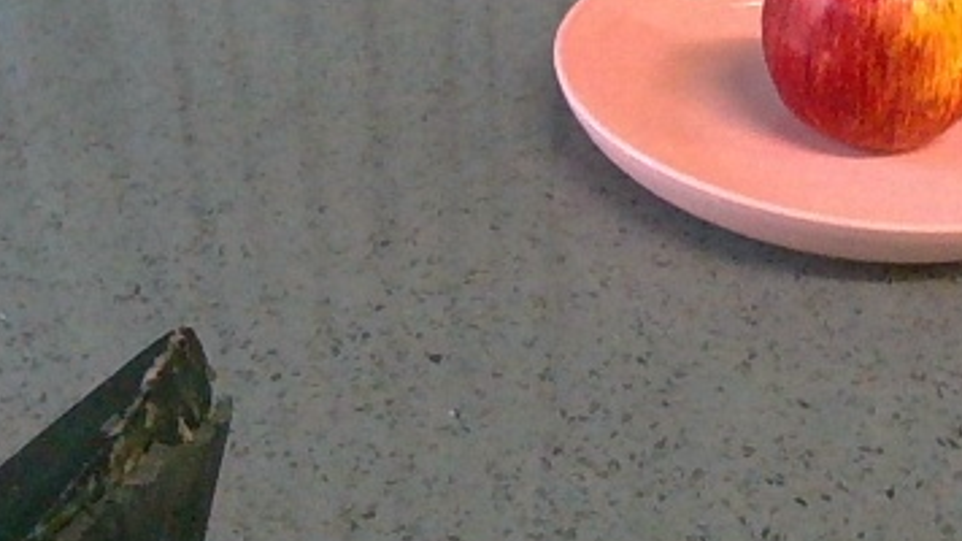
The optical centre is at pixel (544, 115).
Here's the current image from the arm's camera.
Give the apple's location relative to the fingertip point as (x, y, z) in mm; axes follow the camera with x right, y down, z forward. 87, -50, 209
